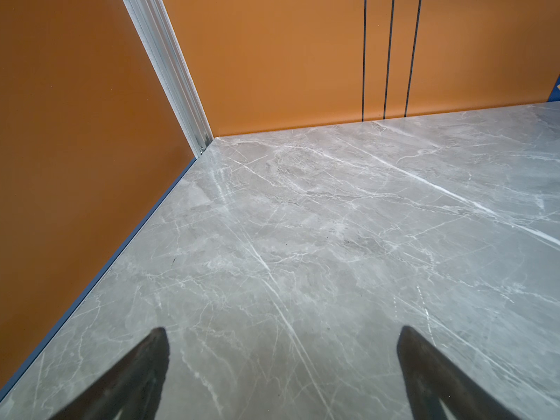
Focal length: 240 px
ok so the surface at (180,76) and the surface at (351,28), which one is further away from the camera in this shot
Format: JSON
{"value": "surface at (180,76)"}
Checking: how far is the surface at (129,260) from my camera right now (centimetres)? Format: JSON
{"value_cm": 27.1}
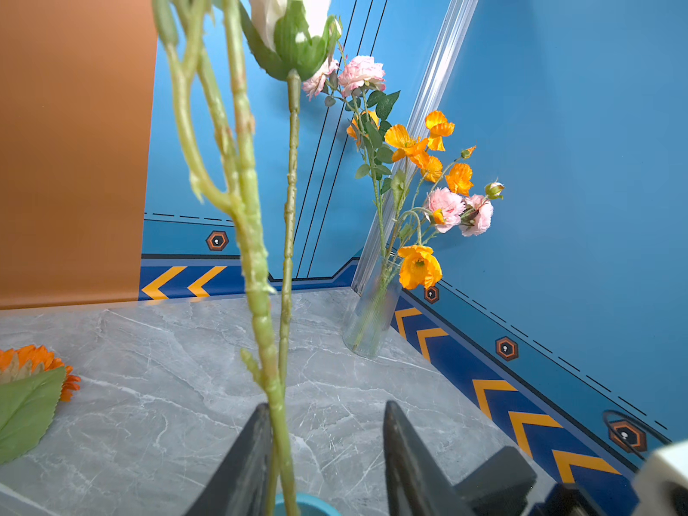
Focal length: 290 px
ok so the surface at (114,66) and the surface at (549,303), which one is further away from the camera in this shot
Format: JSON
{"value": "surface at (549,303)"}
Checking: how far is the surface at (247,486) from my camera right now (centimetres)? Format: JSON
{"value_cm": 6.5}
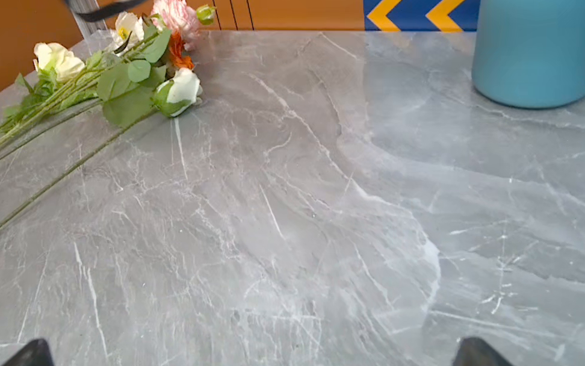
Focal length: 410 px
ok so the surface at (196,69) and the surface at (275,288), which one is further away from the camera in this shot
Format: JSON
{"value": "surface at (196,69)"}
Checking: how far is the surface at (554,24) from my camera right now (centimetres)? Format: JSON
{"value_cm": 33.3}
